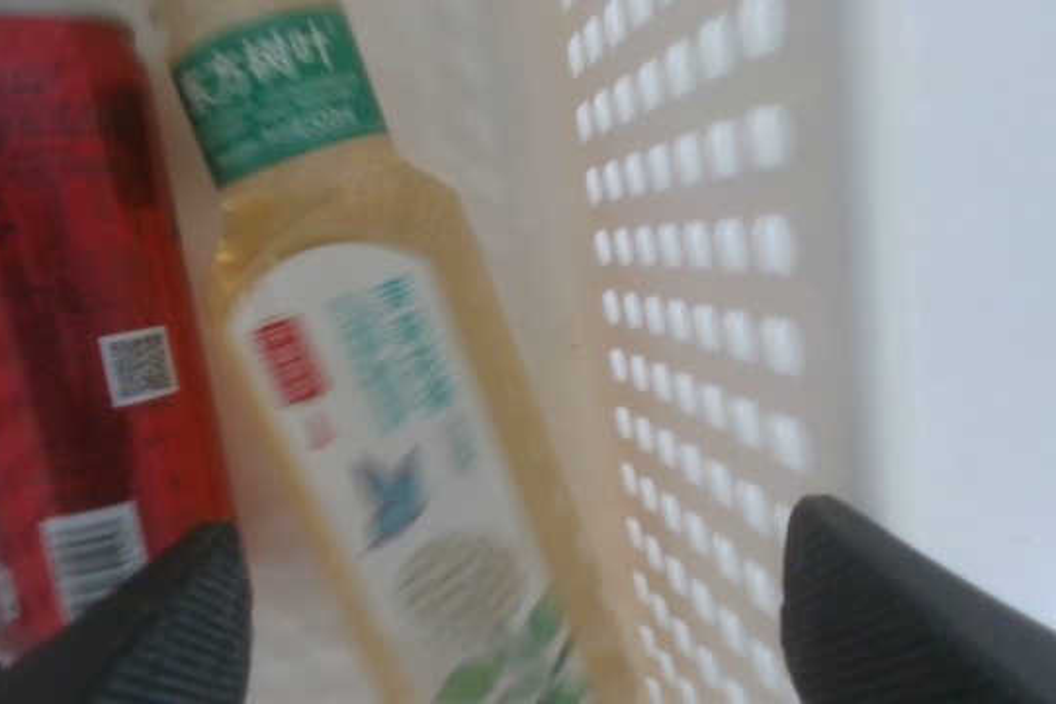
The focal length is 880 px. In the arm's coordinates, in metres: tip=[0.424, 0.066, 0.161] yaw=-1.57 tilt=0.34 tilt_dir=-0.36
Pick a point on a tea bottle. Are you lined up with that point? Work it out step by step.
Tea bottle: pixel (374, 431)
Going straight down, the gripper lands at: (476, 488)
Gap right in the picture ≈ -0.021 m
Gap up in the picture ≈ 0.013 m
Picture right, in the arm's axes = (cos(yaw), sin(yaw)) = (cos(-1.57), sin(-1.57)) = (0.001, -1.000)
Picture up, in the arm's axes = (-sin(yaw), cos(yaw)) = (1.000, 0.001)
Move = gap right · picture right + gap up · picture up = -0.021 · (0.001, -1.000) + 0.013 · (1.000, 0.001) = (0.013, 0.021) m
Target = tip + move = (0.424, 0.066) + (0.013, 0.021) = (0.437, 0.087) m
Length of the move = √(0.013² + 0.021²) = 0.025 m
Lined up (within 0.02 m)? 0.025 ≥ 0.02, so no
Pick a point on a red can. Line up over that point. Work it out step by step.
Red can: pixel (26, 335)
Going straight down, the gripper lands at: (476, 488)
Gap right in the picture ≈ -0.090 m
Gap up in the picture ≈ 0.034 m
Picture right, in the arm's axes = (cos(yaw), sin(yaw)) = (cos(-1.57), sin(-1.57)) = (0.001, -1.000)
Picture up, in the arm's axes = (-sin(yaw), cos(yaw)) = (1.000, 0.001)
Move = gap right · picture right + gap up · picture up = -0.090 · (0.001, -1.000) + 0.034 · (1.000, 0.001) = (0.034, 0.090) m
Target = tip + move = (0.424, 0.066) + (0.034, 0.090) = (0.458, 0.156) m
Length of the move = √(0.034² + 0.090²) = 0.096 m
Already lined up (within 0.02 m)? 0.096 ≥ 0.02, so no
